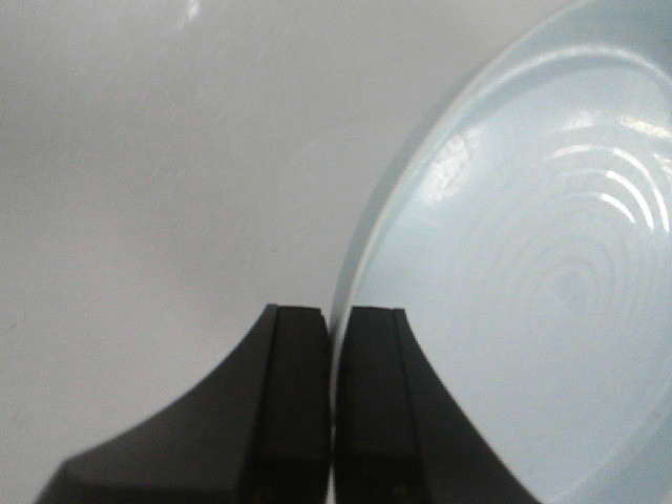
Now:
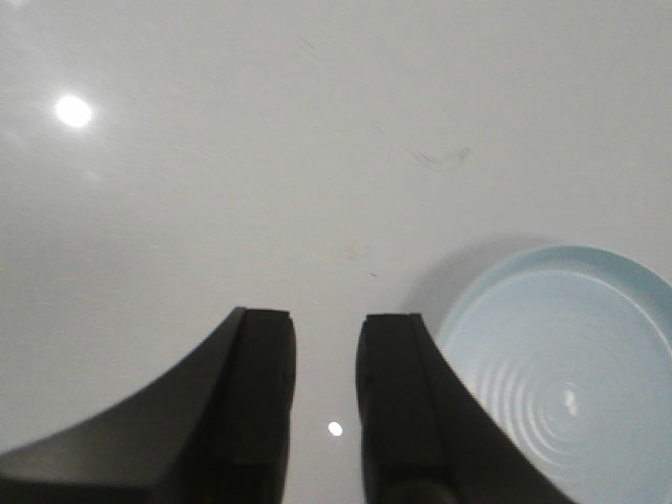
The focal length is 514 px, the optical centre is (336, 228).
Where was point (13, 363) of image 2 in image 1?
[290, 64]
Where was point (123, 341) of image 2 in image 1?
[395, 85]
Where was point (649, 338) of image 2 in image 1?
out of view
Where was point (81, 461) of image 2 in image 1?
on the gripper
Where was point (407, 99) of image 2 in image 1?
out of view
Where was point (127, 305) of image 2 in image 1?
[410, 50]
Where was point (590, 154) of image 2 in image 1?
out of view
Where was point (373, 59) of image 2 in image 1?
out of view
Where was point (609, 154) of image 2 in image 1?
out of view
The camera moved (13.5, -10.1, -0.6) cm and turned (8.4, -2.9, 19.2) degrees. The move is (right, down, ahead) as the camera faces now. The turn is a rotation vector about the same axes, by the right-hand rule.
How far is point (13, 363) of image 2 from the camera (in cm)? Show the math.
Match in image 1: (290, 64)
Lens distortion: small
With the camera's turn undone = (290, 64) rotated by (-8.4, 2.9, -19.2) degrees = (280, 162)
Disparity in x = 280 - 13 = 267 px
Pixels from centre = 280 - 336 = -56 px
Depth = (focal length * move right - pixels from centre * move ahead) / disparity = (514 * 13.5 - (-56) * (-0.6)) / 267 = (6939 - 33.6) / 267 = 6905.4 / 267 = 25.9 cm
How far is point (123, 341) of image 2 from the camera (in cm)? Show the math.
Match in image 1: (395, 85)
Lens distortion: small
With the camera's turn undone = (395, 85) rotated by (-8.4, 2.9, -19.2) degrees = (382, 146)
Disparity in x = 382 - 123 = 259 px
Pixels from centre = 382 - 336 = 46 px
Depth = (focal length * move right - pixels from centre * move ahead) / disparity = (514 * 13.5 - 46 * (-0.6)) / 259 = (6939 - (-27.6)) / 259 = 6966.6 / 259 = 26.9 cm
